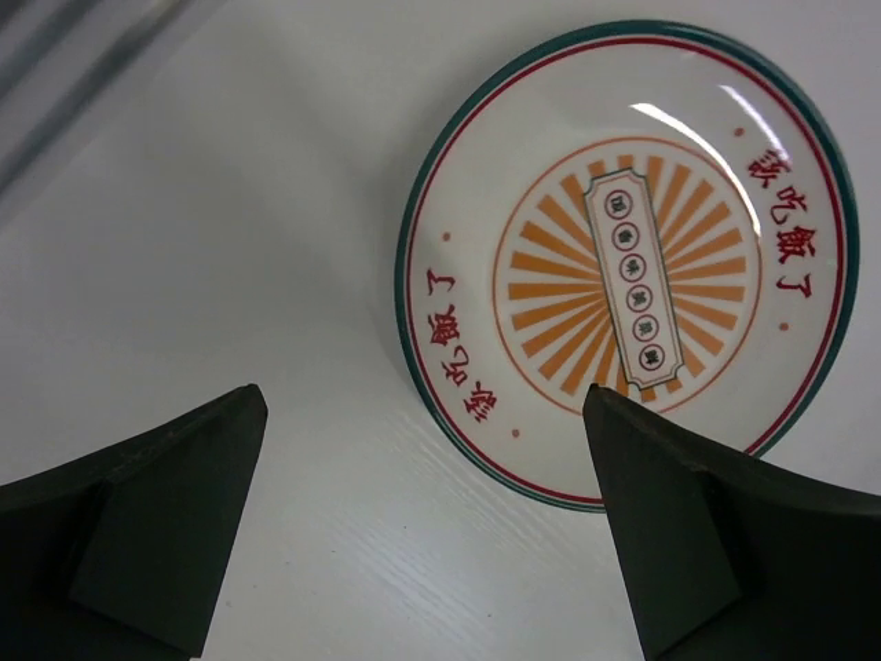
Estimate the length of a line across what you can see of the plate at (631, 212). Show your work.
Physical span: about 19.9 cm
Edges: (401, 335), (849, 177)
Span in the image = sqrt((849 - 401)^2 + (335 - 177)^2) = 475 px
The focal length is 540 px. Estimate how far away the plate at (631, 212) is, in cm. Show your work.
Distance from the camera = focal length * physical span / span in the image = 540 * 19.9 / 475 = 22.6 cm
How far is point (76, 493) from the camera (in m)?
0.08
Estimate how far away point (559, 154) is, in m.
0.22
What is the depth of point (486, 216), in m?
0.22
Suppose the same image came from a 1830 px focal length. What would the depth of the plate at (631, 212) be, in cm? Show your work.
Distance from the camera = focal length * physical span / span in the image = 1830 * 19.9 / 475 = 76.7 cm
